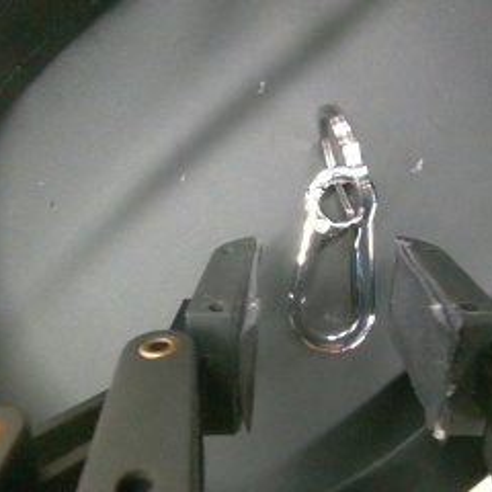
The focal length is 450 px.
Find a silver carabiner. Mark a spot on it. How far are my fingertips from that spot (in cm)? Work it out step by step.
Where the fingertips would meet: pixel (321, 275), depth ≈ 11.4 cm
Silver carabiner: pixel (347, 175), depth ≈ 12.2 cm
Forward = object depth - fingertip depth = 12.2 - 11.4 = 0.8 cm
Right of the fingertips ≈ 0.8 cm
Down from the fingertips ≈ -2.7 cm
Straight-line distance = sqrt(forward^2 + right^2 + down^2) = sqrt(0.8^2 + 0.8^2 + (-2.7)^2) = 2.9 cm
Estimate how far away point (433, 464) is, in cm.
9.1
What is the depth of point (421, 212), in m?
0.122
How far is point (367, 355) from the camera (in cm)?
12.2
